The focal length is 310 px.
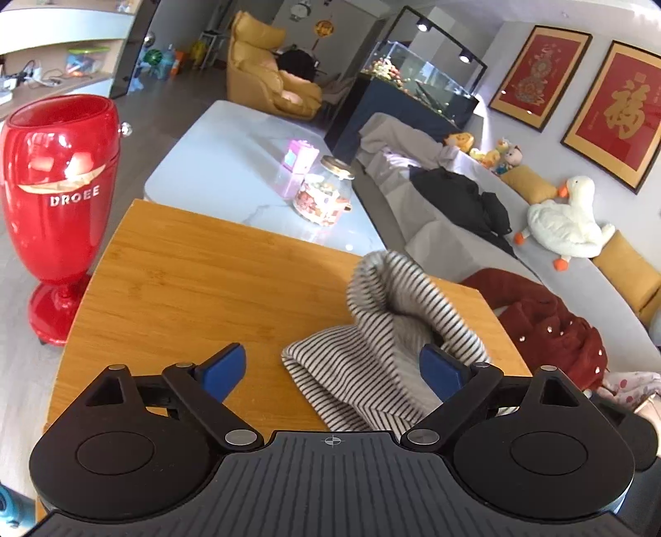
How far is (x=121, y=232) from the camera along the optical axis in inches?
9.82

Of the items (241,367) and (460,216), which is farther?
(460,216)

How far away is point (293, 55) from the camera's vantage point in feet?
9.69

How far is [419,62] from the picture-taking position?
78.06 inches

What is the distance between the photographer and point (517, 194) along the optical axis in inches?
62.51

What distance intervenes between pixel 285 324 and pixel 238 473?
8.79 inches

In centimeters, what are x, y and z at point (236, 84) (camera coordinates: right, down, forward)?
(-67.4, -134.2, 183.4)

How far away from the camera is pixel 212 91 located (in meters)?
3.13

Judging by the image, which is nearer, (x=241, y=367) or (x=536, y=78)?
(x=241, y=367)

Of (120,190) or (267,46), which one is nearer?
(120,190)

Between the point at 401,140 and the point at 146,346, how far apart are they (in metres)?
2.25

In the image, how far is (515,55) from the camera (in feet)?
6.03

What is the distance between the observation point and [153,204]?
0.992ft

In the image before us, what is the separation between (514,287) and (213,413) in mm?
1044

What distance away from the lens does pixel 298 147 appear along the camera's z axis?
0.86 meters

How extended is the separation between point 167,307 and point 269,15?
6.30 meters

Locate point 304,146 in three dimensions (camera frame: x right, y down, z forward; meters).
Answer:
(-0.078, -0.371, 0.853)

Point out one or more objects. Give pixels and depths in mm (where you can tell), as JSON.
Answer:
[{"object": "wooden table", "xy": [186, 281], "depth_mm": 250}, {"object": "grey sofa", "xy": [578, 306], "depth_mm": 1104}, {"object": "red goblet-shaped vase", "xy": [58, 198]}, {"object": "glass jar", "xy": [324, 194]}, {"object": "black-and-white striped garment", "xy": [372, 364]}, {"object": "red garment", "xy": [550, 326], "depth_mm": 735}]
